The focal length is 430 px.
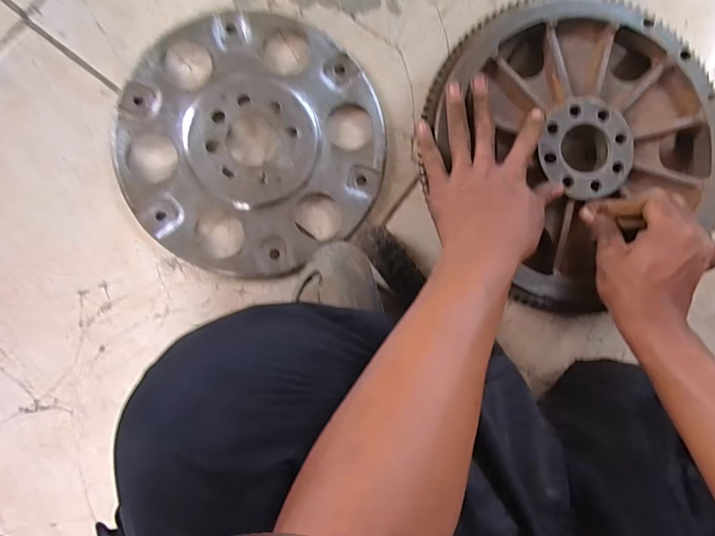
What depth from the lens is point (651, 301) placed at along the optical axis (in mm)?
343

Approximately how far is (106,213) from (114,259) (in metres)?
0.047

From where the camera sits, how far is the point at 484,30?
41.2cm

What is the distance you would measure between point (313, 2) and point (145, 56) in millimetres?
178

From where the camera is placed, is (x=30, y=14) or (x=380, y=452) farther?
(x=30, y=14)

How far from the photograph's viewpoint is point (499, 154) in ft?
1.355

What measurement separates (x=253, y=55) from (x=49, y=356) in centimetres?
35.7

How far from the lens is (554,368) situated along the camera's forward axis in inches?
17.94

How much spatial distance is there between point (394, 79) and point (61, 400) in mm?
463

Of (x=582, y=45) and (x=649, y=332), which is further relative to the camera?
(x=582, y=45)

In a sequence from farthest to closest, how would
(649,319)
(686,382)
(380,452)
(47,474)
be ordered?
(47,474)
(649,319)
(686,382)
(380,452)

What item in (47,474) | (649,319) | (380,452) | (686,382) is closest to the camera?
(380,452)

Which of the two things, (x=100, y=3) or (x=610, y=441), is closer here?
(x=610, y=441)

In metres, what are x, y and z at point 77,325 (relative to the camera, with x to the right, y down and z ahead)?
(-0.271, 0.056, 0.427)

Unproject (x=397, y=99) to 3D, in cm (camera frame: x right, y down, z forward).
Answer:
(4.3, -17.9, 44.6)

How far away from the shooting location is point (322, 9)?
442 millimetres

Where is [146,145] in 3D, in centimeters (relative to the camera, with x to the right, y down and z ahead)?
(-20.5, -12.0, 42.3)

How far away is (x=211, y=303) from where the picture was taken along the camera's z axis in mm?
434

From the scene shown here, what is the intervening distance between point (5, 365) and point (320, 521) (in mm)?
402

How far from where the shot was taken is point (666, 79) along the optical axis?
42.6 centimetres

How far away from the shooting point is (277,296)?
0.443 meters

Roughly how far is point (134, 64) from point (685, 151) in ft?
1.943

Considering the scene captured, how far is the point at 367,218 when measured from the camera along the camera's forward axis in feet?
1.468
